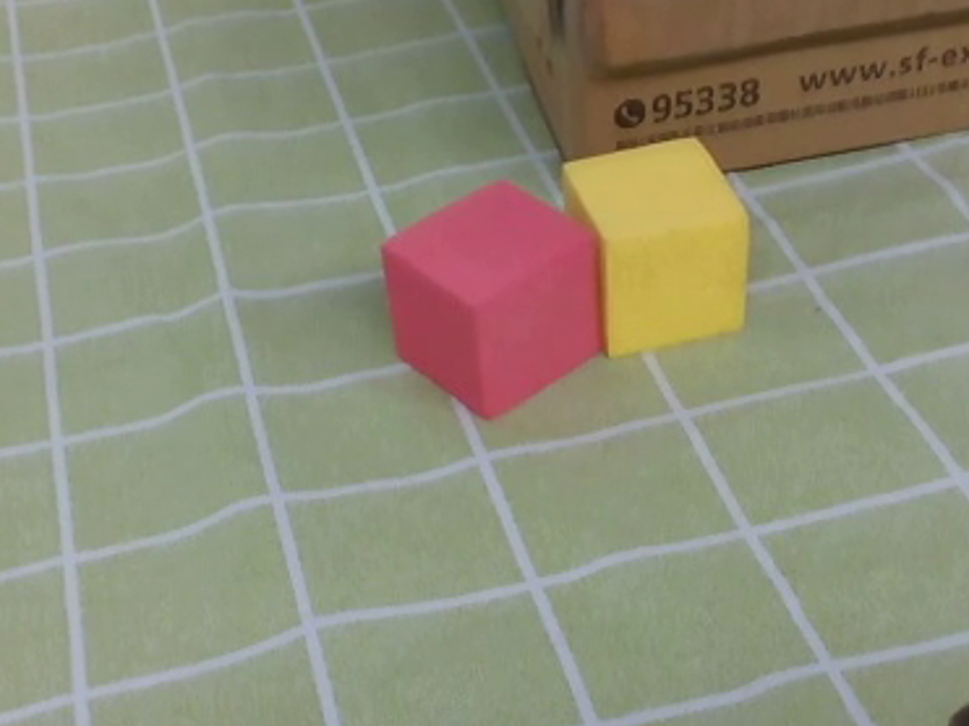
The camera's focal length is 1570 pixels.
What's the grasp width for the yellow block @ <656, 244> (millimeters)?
approx. 38 millimeters
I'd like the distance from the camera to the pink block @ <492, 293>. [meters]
approx. 0.373 meters
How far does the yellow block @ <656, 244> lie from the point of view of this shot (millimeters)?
approx. 388 millimeters
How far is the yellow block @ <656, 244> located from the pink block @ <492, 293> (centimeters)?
approx. 4.6 centimeters
